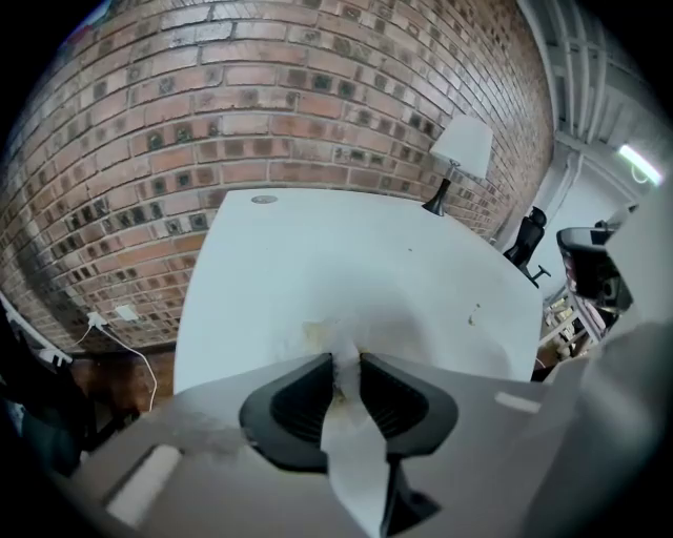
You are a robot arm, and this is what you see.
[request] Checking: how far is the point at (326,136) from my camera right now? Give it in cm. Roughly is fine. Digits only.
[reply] 35
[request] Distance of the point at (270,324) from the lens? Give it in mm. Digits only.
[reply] 127
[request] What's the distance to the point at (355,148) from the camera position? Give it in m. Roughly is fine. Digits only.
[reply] 0.40
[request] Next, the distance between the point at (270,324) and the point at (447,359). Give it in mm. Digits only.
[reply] 171
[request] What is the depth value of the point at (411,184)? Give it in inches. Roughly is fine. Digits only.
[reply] 22
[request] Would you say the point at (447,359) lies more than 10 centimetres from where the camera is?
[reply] Yes.
